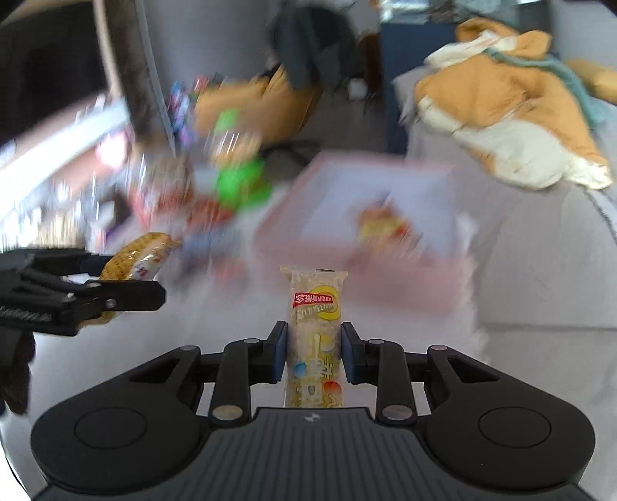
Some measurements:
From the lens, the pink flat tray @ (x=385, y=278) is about 245 millimeters away.
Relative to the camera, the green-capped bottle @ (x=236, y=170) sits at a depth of 417 millimeters.
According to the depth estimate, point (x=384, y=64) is 1174 millimeters from the camera.
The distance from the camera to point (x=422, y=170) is 358 millimeters.
